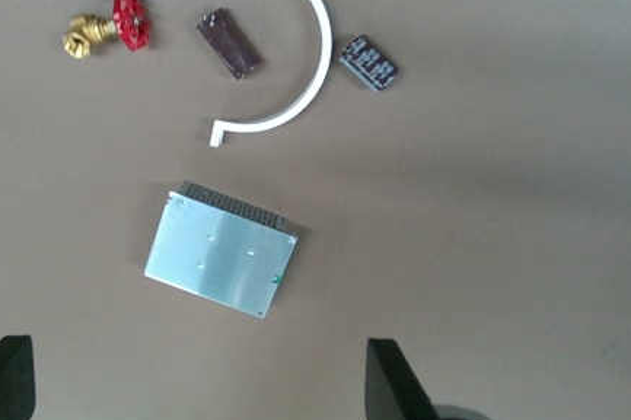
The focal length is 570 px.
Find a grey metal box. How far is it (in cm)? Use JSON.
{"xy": [222, 250], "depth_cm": 55.2}
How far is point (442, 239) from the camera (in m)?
0.56
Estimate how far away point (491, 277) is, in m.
0.57
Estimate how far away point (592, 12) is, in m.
0.48
